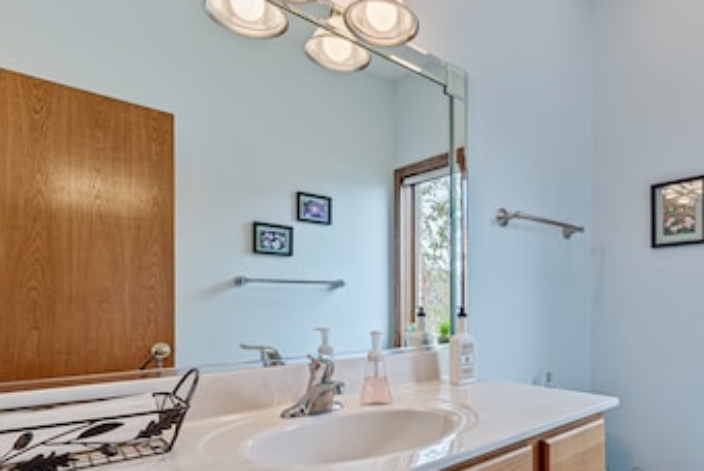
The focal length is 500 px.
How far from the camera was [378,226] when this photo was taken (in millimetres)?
1506

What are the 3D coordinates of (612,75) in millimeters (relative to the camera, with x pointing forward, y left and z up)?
(2132, -1190, 724)

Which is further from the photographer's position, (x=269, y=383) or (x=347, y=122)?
(x=347, y=122)

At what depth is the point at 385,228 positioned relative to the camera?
1.52m

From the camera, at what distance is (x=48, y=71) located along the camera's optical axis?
43.6 inches

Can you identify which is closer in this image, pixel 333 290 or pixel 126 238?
pixel 126 238

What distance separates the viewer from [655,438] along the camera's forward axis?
174 cm

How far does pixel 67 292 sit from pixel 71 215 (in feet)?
0.47

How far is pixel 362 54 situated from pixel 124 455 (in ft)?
3.82

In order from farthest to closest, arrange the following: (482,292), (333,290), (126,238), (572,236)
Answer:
1. (572,236)
2. (482,292)
3. (333,290)
4. (126,238)

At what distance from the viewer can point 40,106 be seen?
1096 millimetres

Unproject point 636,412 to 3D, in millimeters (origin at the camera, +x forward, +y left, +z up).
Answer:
(1819, -1212, -750)

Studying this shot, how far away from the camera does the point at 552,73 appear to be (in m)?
2.04

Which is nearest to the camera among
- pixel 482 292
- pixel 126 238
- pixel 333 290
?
pixel 126 238

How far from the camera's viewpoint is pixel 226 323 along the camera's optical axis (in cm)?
121

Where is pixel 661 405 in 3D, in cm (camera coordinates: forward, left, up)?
(173, -127, -70)

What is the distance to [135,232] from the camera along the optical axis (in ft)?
3.78

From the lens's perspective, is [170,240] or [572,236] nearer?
[170,240]

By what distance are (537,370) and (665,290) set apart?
633 millimetres

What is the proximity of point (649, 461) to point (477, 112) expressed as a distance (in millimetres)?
1570

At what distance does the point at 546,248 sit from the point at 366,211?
859 mm

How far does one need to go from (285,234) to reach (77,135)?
1.46 ft

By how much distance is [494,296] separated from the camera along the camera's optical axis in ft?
5.64
